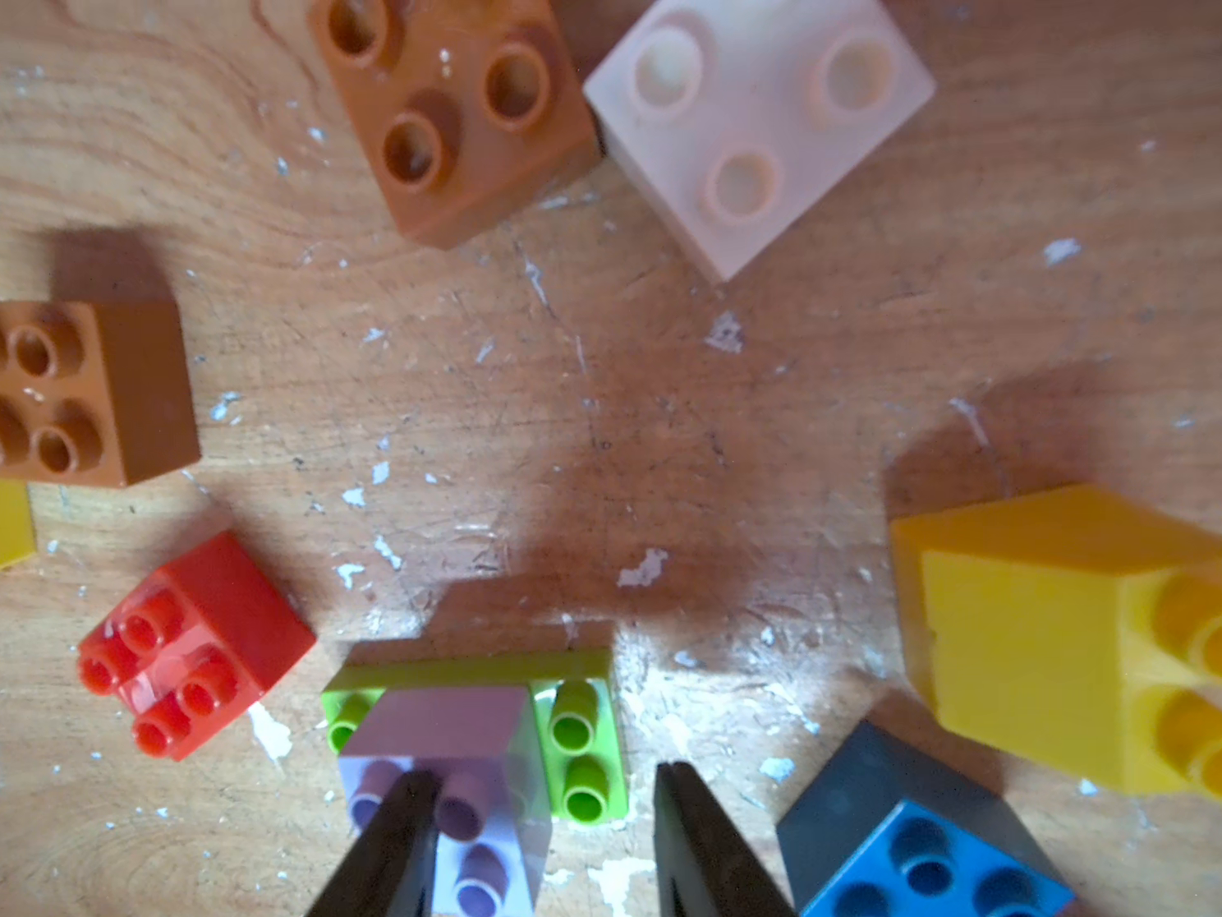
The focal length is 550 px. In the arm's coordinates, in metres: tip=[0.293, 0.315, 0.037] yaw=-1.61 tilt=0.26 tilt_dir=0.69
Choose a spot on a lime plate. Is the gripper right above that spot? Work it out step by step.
Lime plate: at (580, 742)
Spot straight below the gripper: (558, 751)
Offset right in the picture ~ 0.004 m
Offset up in the picture ~ 0.000 m
Picture right, in the arm's axes = (cos(yaw), sin(yaw)) = (cos(-1.61), sin(-1.61)) = (-0.039, -0.999)
Picture up, in the arm's axes = (-sin(yaw), cos(yaw)) = (0.999, -0.039)
Move = offset right * picture right + offset up * picture up = 0.004 * (-0.039, -0.999) + 0.000 * (0.999, -0.039) = (0.000, -0.004) m
Target = tip + move = (0.293, 0.315) + (0.000, -0.004) = (0.293, 0.311) m
Length of the move = sqrt(0.000**2 + (-0.004)**2) = 0.004 m
Lined up (within 0.02 m)? 0.004 < 0.02, so yes
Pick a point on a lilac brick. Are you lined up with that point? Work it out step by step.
Lilac brick: at (448, 725)
Spot straight below the gripper: (558, 751)
Offset right in the picture ~ -0.019 m
Offset up in the picture ~ 0.007 m
Picture right, in the arm's axes = (cos(yaw), sin(yaw)) = (cos(-1.61), sin(-1.61)) = (-0.039, -0.999)
Picture up, in the arm's axes = (-sin(yaw), cos(yaw)) = (0.999, -0.039)
Move = offset right * picture right + offset up * picture up = -0.019 * (-0.039, -0.999) + 0.007 * (0.999, -0.039) = (0.008, 0.019) m
Target = tip + move = (0.293, 0.315) + (0.008, 0.019) = (0.301, 0.334) m
Length of the move = sqrt(0.008**2 + 0.019**2) = 0.021 m
Lined up (within 0.02 m)? 0.021 >= 0.02, so no
